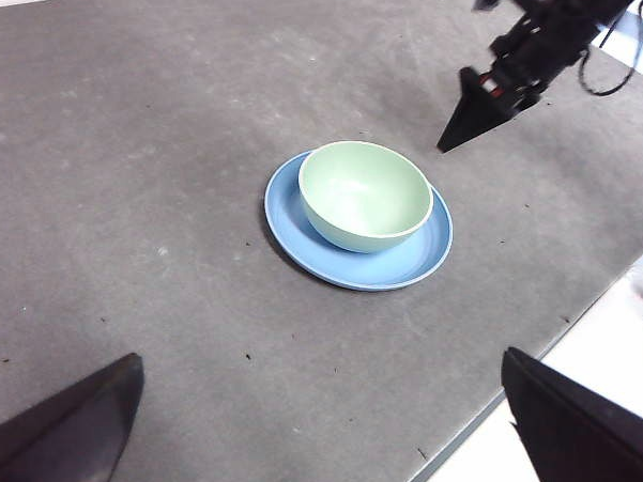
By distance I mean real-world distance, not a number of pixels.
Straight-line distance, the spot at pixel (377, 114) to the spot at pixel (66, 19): 45.0 cm.
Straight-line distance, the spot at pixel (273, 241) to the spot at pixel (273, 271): 3.9 cm.
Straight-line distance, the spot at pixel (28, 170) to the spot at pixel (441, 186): 45.4 cm.
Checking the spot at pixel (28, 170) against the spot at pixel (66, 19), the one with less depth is the spot at pixel (28, 170).
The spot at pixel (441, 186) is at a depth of 59.6 cm.
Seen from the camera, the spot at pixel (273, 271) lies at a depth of 46.6 cm.
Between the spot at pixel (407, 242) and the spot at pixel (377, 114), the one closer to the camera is the spot at pixel (407, 242).
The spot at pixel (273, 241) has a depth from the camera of 49.1 cm.
